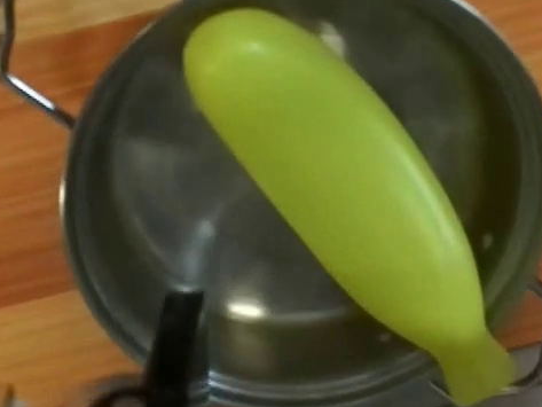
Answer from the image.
please estimate depth for the banana at (x=345, y=180)
(Unit: mm) Answer: 167 millimetres
Quick one: is the banana at (x=345, y=180) under 70 millimetres wide? Answer: Yep
What's the distance from my viewpoint to the pot at (x=157, y=194) in mm? Answer: 192 millimetres
The banana at (x=345, y=180) — how long is it in mm? Answer: 102 millimetres
